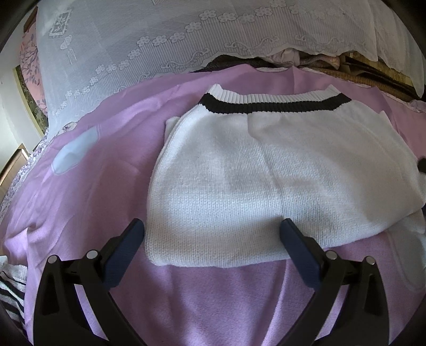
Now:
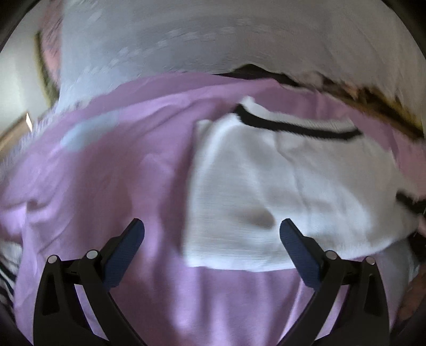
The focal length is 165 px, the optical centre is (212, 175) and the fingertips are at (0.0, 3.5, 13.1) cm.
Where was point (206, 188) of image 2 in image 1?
[165, 183]
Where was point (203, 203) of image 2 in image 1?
[162, 198]
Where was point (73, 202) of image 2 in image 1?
[63, 217]
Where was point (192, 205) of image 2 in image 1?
[151, 202]
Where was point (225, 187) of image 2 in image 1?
[185, 179]
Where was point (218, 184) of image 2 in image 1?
[178, 177]
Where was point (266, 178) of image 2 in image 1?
[231, 164]
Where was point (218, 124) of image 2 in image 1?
[184, 117]
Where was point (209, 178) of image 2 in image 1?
[169, 173]
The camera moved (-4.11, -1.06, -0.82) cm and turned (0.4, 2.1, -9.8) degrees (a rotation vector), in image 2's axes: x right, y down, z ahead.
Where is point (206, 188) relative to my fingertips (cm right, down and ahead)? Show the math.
Same point in image 1: (165, 183)
Lens distortion: small
Corrected for the turn = (165, 183) rotated by (-0.4, -2.1, 9.8) degrees = (158, 176)
Parallax in x = 158 - 206 = -48 px
Pixels from centre = 158 - 212 = -54 px
Depth = (focal length * move right - pixels from centre * move ahead) / parallax = (165 * (-4.11) - (-54) * (-0.82)) / (-48) = (-678.15 - 44.28) / (-48) = -722.43 / (-48) = 15.1 cm
Right of the camera = (x - centre x) * depth / focal length = (206 - 212) * 15.1 / 165 = -0.5 cm
Down from the camera = (y - centre y) * depth / focal length = (188 - 175) * 15.1 / 165 = 1.2 cm
From the fingertips = (right, down, depth) - fingertips = (-0.5, 1.2, 15.1) - (0.0, 3.5, 13.1) = (-0.5, -2.3, 2.0) cm
Between the fingers? no
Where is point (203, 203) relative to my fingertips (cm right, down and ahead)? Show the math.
Same point in image 1: (162, 198)
Lens distortion: small
Corrected for the turn = (162, 198) rotated by (-0.4, -2.1, 9.8) degrees = (152, 190)
Parallax in x = 152 - 203 = -51 px
Pixels from centre = 152 - 212 = -60 px
Depth = (focal length * move right - pixels from centre * move ahead) / parallax = (165 * (-4.11) - (-60) * (-0.82)) / (-51) = (-678.15 - 49.2) / (-51) = -727.35 / (-51) = 14.3 cm
Right of the camera = (x - centre x) * depth / focal length = (203 - 212) * 14.3 / 165 = -0.8 cm
Down from the camera = (y - centre y) * depth / focal length = (203 - 175) * 14.3 / 165 = 2.4 cm
From the fingertips = (right, down, depth) - fingertips = (-0.8, 2.4, 14.3) - (0.0, 3.5, 13.1) = (-0.8, -1.1, 1.2) cm
Between the fingers? maybe
